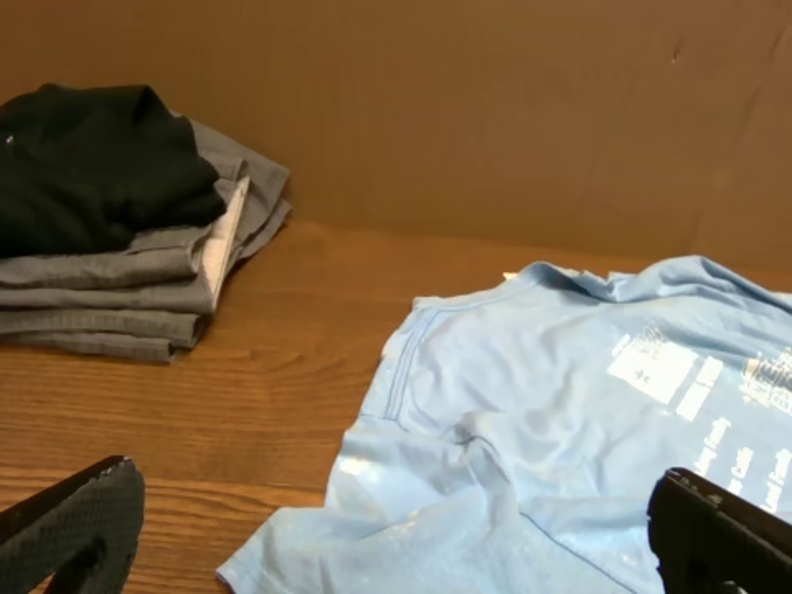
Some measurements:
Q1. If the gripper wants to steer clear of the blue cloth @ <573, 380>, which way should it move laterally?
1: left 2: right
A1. 1

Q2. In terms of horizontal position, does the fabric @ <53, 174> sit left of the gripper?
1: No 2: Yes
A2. 2

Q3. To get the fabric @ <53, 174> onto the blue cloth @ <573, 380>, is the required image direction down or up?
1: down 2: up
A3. 1

